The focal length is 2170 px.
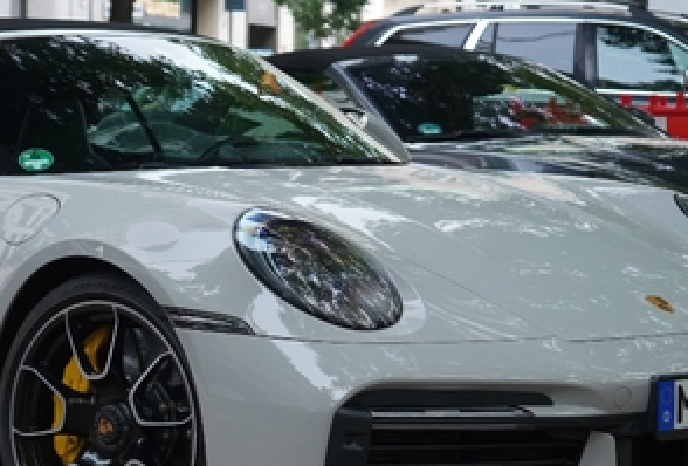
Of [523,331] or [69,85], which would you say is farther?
[69,85]

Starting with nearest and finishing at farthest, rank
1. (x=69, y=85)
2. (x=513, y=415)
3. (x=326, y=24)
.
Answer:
1. (x=513, y=415)
2. (x=69, y=85)
3. (x=326, y=24)

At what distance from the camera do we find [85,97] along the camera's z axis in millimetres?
5694

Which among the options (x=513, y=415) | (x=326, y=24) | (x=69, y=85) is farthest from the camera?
(x=326, y=24)

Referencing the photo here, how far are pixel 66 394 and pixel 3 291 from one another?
1.00 feet

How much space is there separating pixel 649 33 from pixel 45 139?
812cm

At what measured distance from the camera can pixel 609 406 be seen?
4.76 m

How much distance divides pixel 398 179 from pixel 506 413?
45.8 inches

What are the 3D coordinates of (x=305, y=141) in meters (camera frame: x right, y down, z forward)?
(-0.11, -0.25, 5.99)

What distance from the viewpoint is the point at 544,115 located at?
9280 millimetres

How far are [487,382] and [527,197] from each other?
1.07m

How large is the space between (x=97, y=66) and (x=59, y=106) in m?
0.22

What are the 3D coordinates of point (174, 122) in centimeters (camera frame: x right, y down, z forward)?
(-45, -29, 574)

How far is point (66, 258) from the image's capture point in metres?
5.10

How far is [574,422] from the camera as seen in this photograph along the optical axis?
4727 mm

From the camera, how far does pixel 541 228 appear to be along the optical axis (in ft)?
17.5

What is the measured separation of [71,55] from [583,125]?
12.8 feet

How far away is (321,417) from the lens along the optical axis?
4589 millimetres

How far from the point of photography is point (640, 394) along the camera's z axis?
4.80 m

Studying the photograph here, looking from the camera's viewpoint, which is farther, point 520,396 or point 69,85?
point 69,85

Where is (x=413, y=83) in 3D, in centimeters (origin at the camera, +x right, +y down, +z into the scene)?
(29, -64, 928)

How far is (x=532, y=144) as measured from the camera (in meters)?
8.79
